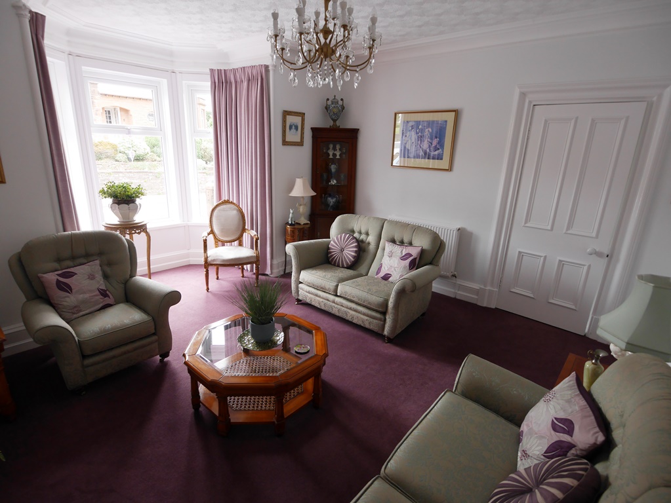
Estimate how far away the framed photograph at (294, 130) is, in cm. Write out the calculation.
Endpoints: (294, 111), (292, 145)
Physical size ≈ 42.1 cm
Size in pixels = sqrt((294 - 292)^2 + (145 - 111)^2) = 34 px
Focal length ≈ 350 px
Depth = focal length * physical size / size in pixels = 350 * 42.1 / 34 = 433.4 cm
